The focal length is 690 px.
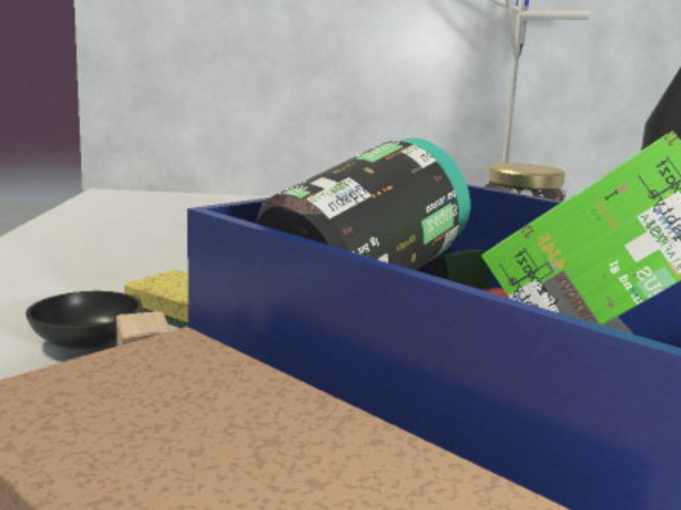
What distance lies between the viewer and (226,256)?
1.445ft

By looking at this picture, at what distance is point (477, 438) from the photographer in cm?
32.6

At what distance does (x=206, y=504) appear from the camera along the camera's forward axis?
0.853 feet

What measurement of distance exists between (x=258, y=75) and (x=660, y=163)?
31.99 inches

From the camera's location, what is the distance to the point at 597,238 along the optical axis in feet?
1.27

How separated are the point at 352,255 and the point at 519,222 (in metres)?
0.25

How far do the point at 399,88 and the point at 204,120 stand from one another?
1.026ft

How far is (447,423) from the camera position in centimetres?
33.8

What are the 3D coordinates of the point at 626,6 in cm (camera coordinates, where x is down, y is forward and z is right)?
(-39.4, 106.7, 45.3)

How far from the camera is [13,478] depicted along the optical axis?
0.893 feet

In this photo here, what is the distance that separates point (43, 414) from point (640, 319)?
1.345 ft

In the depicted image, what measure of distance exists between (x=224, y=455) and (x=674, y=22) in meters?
1.08

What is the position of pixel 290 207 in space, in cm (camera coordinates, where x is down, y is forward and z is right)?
(-2.8, 41.3, -2.9)

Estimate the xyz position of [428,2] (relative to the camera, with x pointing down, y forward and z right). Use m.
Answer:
(-0.393, 1.060, 0.137)

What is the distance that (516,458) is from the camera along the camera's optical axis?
1.027 feet

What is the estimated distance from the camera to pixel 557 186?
2.022 ft

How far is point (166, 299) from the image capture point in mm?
579
